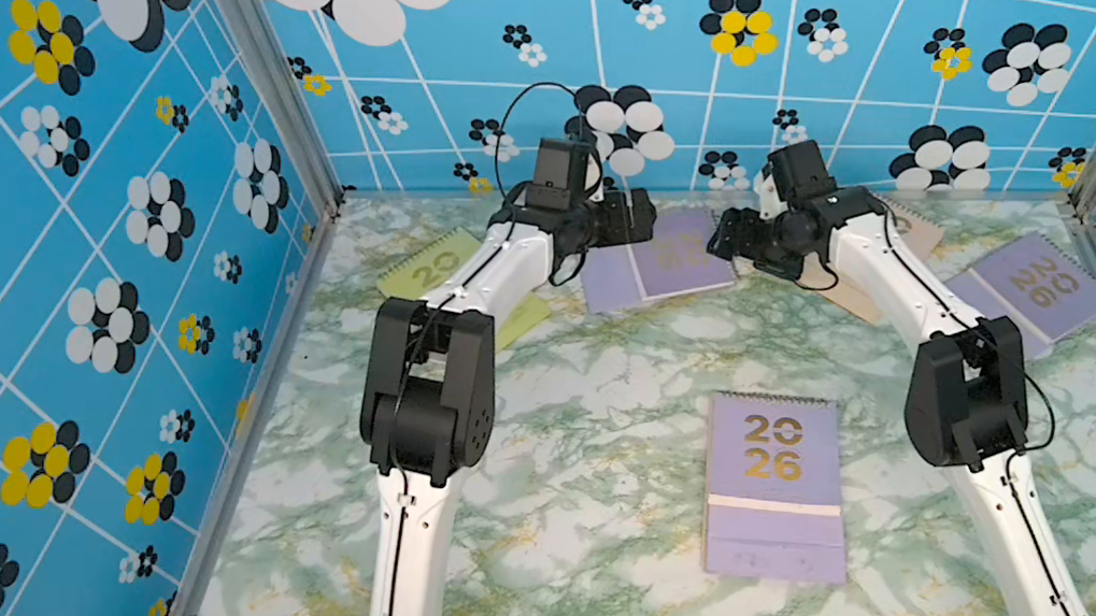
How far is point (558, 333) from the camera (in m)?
1.073
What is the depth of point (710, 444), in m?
0.947
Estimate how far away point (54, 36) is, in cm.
71.2
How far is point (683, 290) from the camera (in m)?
1.114
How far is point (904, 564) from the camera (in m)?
0.876
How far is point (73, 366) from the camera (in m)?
0.743
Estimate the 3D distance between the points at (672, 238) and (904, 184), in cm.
39.1
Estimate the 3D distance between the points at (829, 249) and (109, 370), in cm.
74.3
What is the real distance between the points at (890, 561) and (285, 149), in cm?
97.6
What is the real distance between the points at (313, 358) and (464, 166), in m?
0.368
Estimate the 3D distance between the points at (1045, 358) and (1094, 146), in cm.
36.3
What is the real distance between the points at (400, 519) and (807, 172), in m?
0.558
